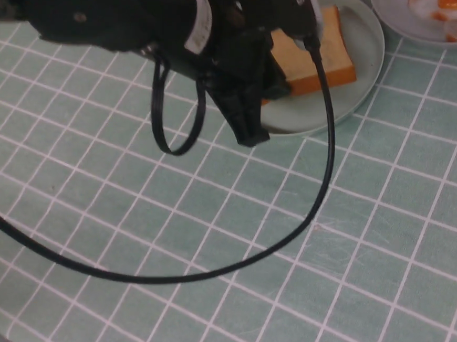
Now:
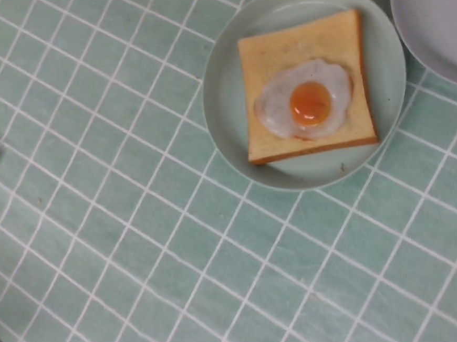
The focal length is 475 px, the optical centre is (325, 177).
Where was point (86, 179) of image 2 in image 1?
[101, 163]
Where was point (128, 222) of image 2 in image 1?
[139, 193]
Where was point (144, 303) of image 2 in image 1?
[151, 262]
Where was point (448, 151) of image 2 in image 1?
[425, 95]
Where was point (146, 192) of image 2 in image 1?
[158, 165]
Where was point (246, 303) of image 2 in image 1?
[253, 245]
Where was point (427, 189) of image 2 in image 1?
[411, 125]
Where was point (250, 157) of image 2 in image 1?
hidden
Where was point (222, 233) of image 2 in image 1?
[230, 188]
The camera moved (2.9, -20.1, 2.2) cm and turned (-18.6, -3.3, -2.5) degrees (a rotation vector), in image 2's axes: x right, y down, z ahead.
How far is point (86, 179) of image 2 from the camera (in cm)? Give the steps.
In image 1: (101, 163)
Lens distortion: small
Without the rotation = (101, 163) rotated by (18.6, 3.3, 2.5) degrees = (124, -6)
Shift in y = -6 - 179 = -185 px
Pixels from centre = -6 - 177 = -183 px
Depth = (focal length * move down - pixels from centre * move ahead) / shift = (475 * (-20.1) - (-183) * 2.2) / (-185) = (-9547.5 - (-402.6)) / (-185) = -9144.9 / (-185) = 49.4 cm
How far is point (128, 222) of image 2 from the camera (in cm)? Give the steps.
In image 1: (139, 193)
Lens distortion: small
Without the rotation = (139, 193) rotated by (18.6, 3.3, 2.5) degrees = (165, 28)
Shift in y = 28 - 222 = -194 px
Pixels from centre = 28 - 177 = -149 px
Depth = (focal length * move down - pixels from centre * move ahead) / shift = (475 * (-20.1) - (-149) * 2.2) / (-194) = (-9547.5 - (-327.8)) / (-194) = -9219.7 / (-194) = 47.5 cm
